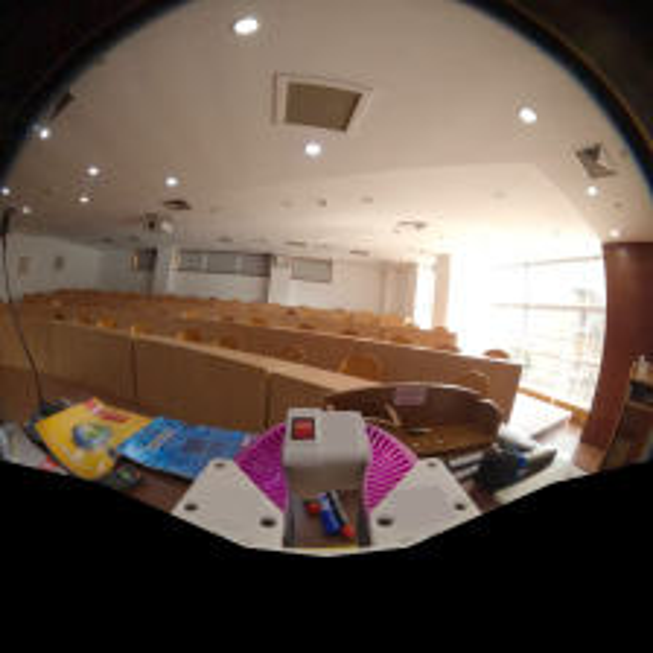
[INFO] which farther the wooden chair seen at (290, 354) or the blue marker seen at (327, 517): The wooden chair.
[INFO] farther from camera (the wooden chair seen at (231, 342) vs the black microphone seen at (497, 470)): The wooden chair.
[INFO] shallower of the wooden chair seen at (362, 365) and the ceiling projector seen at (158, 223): The wooden chair.
